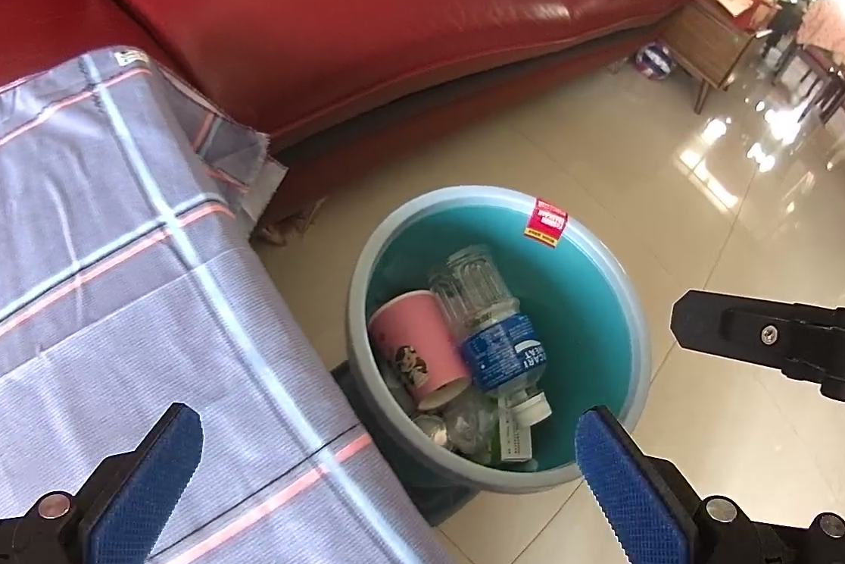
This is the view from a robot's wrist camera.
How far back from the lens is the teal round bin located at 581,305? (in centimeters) 38.5cm.
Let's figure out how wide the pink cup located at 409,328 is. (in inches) 2.1in.
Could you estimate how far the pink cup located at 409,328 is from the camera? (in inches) 15.1in.
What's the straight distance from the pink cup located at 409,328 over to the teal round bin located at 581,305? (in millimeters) 155mm.
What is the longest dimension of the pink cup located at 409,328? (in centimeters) 9.8cm.
